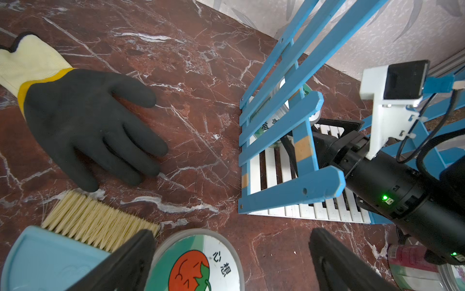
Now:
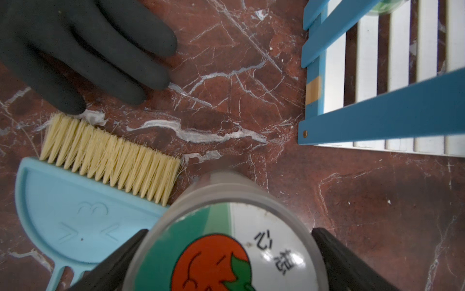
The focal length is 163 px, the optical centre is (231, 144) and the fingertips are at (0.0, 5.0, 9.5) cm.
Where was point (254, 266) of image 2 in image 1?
[211, 270]
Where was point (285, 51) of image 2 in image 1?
[230, 157]
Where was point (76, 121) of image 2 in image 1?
[83, 196]
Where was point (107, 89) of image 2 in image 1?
[118, 175]
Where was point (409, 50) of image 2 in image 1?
[290, 165]
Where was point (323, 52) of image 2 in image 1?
[248, 161]
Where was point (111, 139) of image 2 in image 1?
[109, 210]
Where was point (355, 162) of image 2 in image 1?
[272, 225]
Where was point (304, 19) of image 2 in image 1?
[239, 141]
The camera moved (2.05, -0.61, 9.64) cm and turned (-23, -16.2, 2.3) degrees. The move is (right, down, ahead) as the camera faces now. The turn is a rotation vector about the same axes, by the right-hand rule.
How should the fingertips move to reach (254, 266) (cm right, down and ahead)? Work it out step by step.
In image 1: (211, 270)
Lens distortion: small, but non-square pixels can throw off triangulation
Depth by eye ≈ 6.3 cm
Right of the camera ≈ 0.9 cm
Down from the camera ≈ 4.4 cm
From the fingertips = (right, down, depth) - fingertips = (0.9, 4.4, 6.3) - (0.0, 5.0, 9.5) = (0.9, -0.6, -3.2) cm
Between the fingers? no
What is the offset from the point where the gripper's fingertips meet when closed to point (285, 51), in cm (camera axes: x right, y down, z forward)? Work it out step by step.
In image 1: (230, 157)
Lens distortion: small, but non-square pixels can throw off triangulation
Depth by eye ≈ 16.0 cm
Right of the camera ≈ 5.4 cm
Down from the camera ≈ -8.5 cm
From the fingertips = (right, down, depth) - fingertips = (5.4, -8.5, 16.0) - (0.0, 5.0, 9.5) = (5.4, -13.5, 6.5) cm
Between the fingers? no
